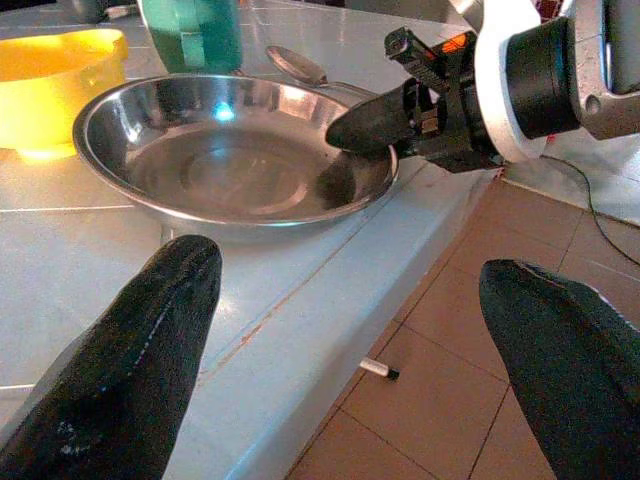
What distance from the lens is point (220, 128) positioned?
28.6cm

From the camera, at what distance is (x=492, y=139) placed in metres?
0.177

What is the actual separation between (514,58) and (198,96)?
205 millimetres

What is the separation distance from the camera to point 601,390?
6.2 centimetres

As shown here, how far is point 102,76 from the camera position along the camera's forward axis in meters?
0.252

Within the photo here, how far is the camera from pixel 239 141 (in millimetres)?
281

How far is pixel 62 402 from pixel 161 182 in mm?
197

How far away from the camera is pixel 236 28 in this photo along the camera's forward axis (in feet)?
1.183

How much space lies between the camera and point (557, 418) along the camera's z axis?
0.235ft

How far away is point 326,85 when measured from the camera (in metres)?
0.377

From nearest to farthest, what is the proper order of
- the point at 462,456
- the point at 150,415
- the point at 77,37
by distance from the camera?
1. the point at 150,415
2. the point at 77,37
3. the point at 462,456

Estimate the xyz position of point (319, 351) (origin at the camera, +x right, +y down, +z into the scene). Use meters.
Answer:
(-0.001, 0.044, 0.159)

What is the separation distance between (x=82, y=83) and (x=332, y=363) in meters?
0.221

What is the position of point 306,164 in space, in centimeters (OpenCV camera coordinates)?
(-1.1, -4.9, 27.0)

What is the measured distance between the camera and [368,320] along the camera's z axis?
17.5 centimetres

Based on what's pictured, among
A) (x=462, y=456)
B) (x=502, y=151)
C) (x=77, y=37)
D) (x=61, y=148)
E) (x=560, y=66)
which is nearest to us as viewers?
(x=560, y=66)

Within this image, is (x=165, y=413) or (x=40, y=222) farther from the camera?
(x=40, y=222)

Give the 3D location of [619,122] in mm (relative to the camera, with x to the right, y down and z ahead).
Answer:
(109, -42, 149)

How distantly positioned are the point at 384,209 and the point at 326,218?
4.8cm

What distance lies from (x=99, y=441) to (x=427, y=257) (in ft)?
0.599

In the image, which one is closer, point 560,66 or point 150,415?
point 150,415

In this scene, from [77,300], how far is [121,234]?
0.046m

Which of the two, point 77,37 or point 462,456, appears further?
point 462,456
